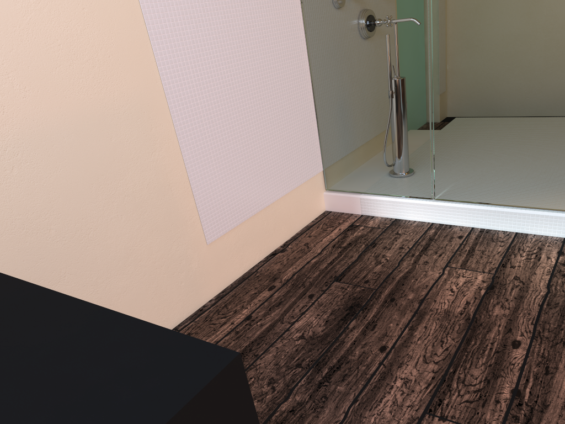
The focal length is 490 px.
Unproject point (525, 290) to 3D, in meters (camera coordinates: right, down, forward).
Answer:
(1.00, 0.24, 2.01)

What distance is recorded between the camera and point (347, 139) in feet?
9.11

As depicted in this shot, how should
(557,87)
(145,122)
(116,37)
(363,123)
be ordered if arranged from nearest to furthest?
(116,37)
(145,122)
(557,87)
(363,123)

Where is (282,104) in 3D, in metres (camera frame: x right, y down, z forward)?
(0.00, -0.66, 2.54)

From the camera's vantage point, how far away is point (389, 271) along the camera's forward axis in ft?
7.52

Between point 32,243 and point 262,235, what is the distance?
4.01 ft

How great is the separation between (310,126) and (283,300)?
1093 millimetres

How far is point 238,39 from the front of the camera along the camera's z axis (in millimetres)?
2205

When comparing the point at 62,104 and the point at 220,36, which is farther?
the point at 220,36

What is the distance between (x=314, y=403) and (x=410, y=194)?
1475 millimetres

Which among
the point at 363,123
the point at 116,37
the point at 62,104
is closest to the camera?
the point at 62,104

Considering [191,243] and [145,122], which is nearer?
[145,122]

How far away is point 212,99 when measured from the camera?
6.92 ft

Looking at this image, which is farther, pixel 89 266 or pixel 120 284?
pixel 120 284

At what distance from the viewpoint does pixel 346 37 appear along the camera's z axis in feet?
8.23

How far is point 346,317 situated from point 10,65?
1.47 metres

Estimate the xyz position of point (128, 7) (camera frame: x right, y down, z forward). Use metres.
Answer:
(-0.54, -0.79, 1.73)

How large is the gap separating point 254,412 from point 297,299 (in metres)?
1.50

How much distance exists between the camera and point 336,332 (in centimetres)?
194

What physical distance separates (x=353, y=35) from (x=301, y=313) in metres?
1.43

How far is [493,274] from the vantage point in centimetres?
215

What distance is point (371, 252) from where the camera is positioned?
98.2 inches

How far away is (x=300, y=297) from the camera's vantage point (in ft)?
7.22
